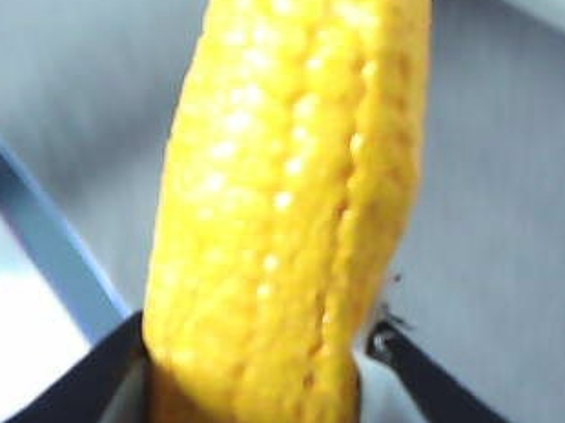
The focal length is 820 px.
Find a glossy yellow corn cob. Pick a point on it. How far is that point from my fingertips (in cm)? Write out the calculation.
Where the fingertips would meet: pixel (256, 332), depth ≈ 13.4 cm
Glossy yellow corn cob: pixel (292, 157), depth ≈ 10.4 cm
Ahead = object depth − fingertip depth = 10.4 − 13.4 = -3.0 cm
Right of the fingertips ≈ 0.5 cm
Down from the fingertips ≈ -2.8 cm
Straight-line distance = √(ahead² + right² + down²) = √((-3.0)² + 0.5² + (-2.8)²) = 4.1 cm
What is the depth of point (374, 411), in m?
0.11
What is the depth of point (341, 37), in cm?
10.4
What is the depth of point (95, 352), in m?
0.11
